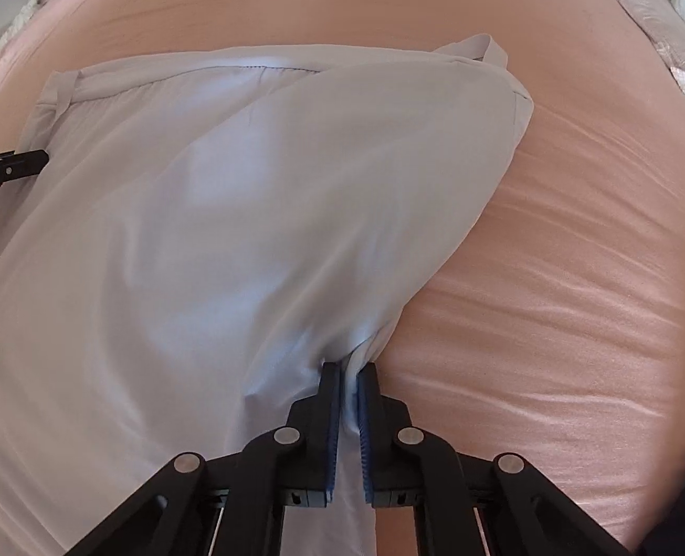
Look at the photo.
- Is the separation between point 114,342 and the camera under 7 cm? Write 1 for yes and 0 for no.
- 0
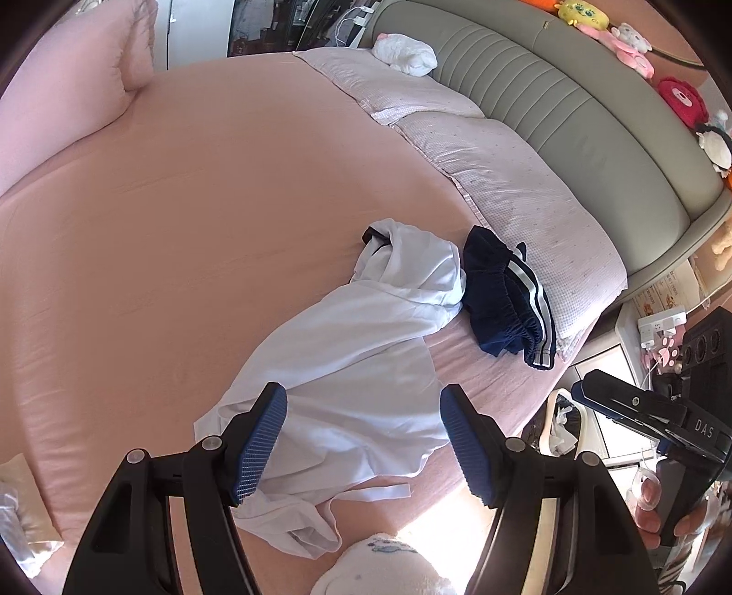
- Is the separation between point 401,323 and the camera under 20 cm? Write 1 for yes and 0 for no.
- 0
